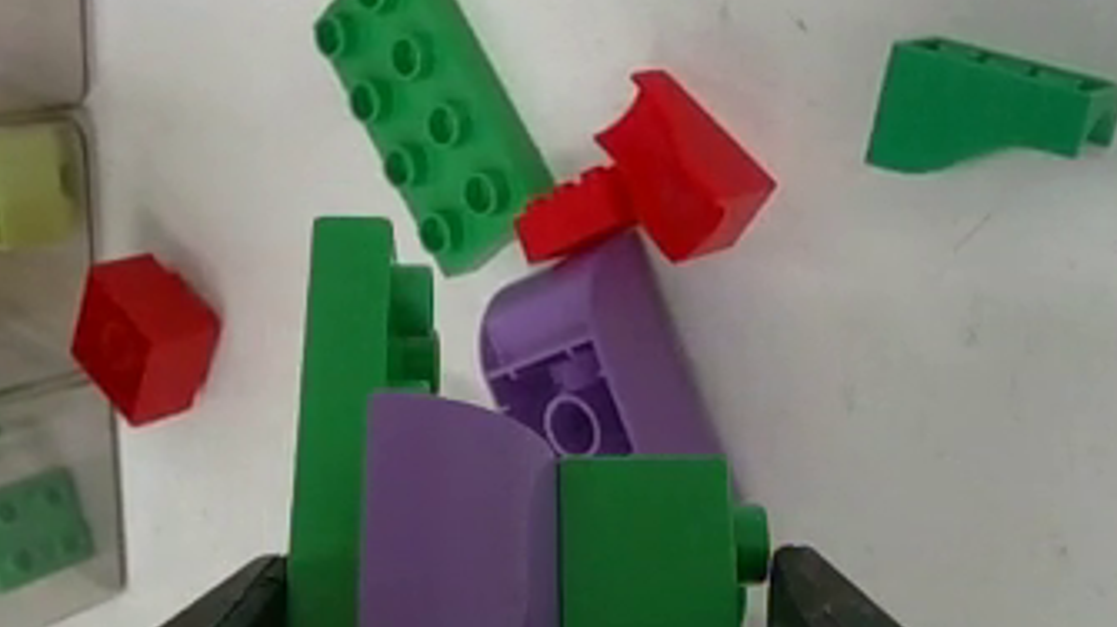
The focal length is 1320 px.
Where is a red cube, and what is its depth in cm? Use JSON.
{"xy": [145, 335], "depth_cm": 32.9}
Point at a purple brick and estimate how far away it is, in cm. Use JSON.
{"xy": [598, 351], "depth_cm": 23.8}
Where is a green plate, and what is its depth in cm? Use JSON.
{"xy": [431, 101], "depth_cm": 26.6}
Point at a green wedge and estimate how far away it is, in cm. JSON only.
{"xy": [998, 105], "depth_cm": 19.1}
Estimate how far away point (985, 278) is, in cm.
21.3
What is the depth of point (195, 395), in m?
0.355
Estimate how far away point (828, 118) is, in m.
0.223
